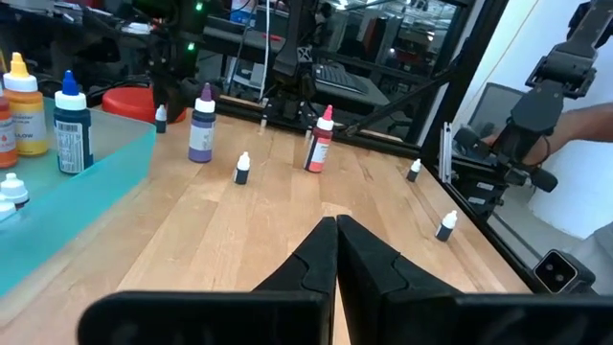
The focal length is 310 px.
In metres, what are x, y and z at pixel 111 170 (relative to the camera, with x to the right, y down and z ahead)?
(-0.203, -0.006, 0.316)

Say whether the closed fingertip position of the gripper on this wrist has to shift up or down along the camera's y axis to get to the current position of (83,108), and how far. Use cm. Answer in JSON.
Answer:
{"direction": "up", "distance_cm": 9.6}

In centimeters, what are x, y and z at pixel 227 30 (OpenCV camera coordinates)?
(-27.9, -49.7, 105.2)

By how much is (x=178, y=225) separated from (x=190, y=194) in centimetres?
6.8

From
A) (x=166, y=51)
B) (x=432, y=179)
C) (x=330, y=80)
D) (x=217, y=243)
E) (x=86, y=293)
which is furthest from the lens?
(x=330, y=80)

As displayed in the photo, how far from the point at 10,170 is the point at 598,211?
3.10m

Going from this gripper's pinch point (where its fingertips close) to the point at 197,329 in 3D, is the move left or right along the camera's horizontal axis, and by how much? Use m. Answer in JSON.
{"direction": "left", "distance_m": 0.023}

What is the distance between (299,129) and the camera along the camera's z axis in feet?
2.39

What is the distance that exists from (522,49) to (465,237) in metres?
3.49

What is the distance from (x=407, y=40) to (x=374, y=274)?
11.661ft

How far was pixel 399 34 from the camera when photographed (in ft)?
10.34

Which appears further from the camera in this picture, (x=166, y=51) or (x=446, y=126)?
(x=446, y=126)

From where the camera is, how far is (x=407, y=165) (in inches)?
28.95

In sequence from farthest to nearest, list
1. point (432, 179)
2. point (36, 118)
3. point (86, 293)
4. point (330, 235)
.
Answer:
1. point (432, 179)
2. point (36, 118)
3. point (86, 293)
4. point (330, 235)

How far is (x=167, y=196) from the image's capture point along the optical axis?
38.0cm

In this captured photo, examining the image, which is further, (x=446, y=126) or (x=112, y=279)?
(x=446, y=126)

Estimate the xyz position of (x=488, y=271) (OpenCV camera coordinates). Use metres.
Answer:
(0.244, 0.130, 0.417)

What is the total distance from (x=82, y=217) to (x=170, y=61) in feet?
0.91

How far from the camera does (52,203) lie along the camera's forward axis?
9.59 inches

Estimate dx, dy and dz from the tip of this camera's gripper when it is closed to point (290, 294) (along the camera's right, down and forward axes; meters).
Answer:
(-0.012, -0.005, -0.074)

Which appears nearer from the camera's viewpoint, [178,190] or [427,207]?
[178,190]

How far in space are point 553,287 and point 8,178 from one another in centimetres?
59.5

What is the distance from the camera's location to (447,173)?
27.63 inches

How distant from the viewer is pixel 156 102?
0.52 metres

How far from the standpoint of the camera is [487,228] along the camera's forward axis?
0.53 m

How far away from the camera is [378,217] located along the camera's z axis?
18.69 inches

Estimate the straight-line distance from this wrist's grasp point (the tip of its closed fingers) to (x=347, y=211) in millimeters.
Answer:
359
